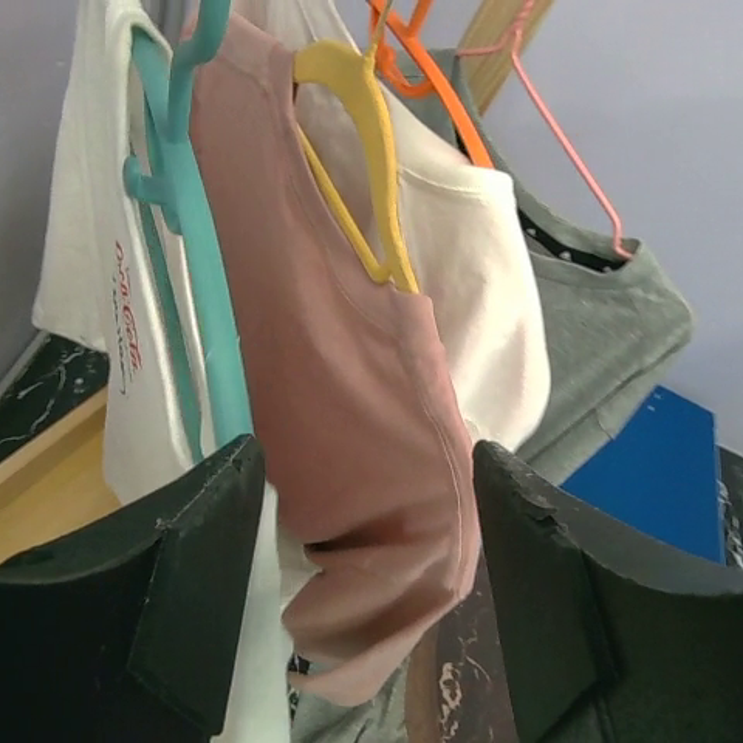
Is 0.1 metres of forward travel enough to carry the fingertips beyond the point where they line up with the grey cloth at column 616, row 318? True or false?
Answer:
false
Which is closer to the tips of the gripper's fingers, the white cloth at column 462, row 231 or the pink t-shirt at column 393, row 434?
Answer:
the pink t-shirt
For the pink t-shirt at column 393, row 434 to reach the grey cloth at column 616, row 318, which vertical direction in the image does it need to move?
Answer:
up
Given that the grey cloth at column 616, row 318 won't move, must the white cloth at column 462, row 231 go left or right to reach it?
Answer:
right
